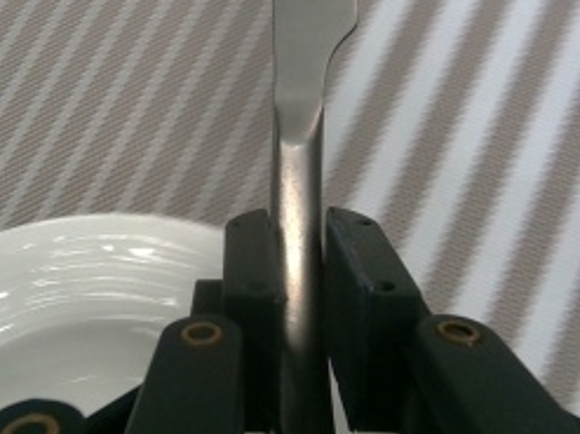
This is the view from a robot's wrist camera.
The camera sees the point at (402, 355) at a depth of 8 centimetres.
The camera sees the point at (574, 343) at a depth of 17 centimetres.
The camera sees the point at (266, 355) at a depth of 8 centimetres.
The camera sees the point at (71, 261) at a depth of 14 centimetres.
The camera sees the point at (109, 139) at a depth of 18 centimetres.
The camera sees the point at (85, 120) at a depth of 18 centimetres.
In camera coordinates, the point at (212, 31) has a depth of 19 centimetres.
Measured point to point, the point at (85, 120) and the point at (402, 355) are 15 centimetres apart.
